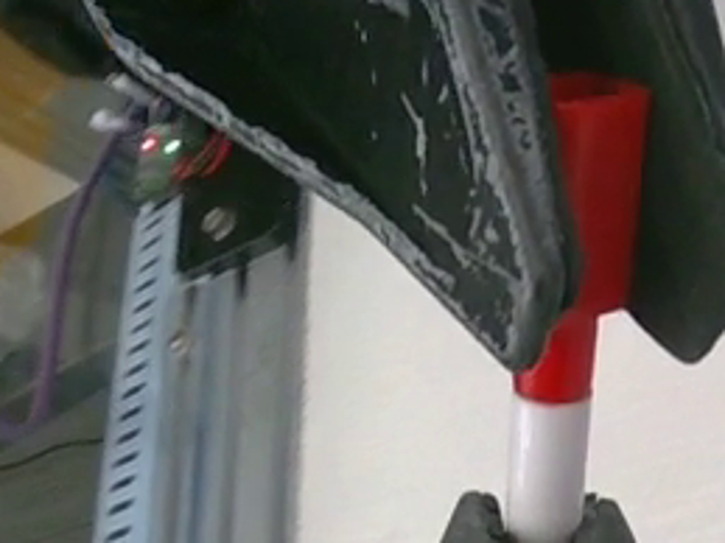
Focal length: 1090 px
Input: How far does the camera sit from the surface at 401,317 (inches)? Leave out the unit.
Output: 16.0
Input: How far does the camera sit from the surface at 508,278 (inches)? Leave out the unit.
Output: 3.8
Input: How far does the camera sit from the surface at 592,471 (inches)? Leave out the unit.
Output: 12.7
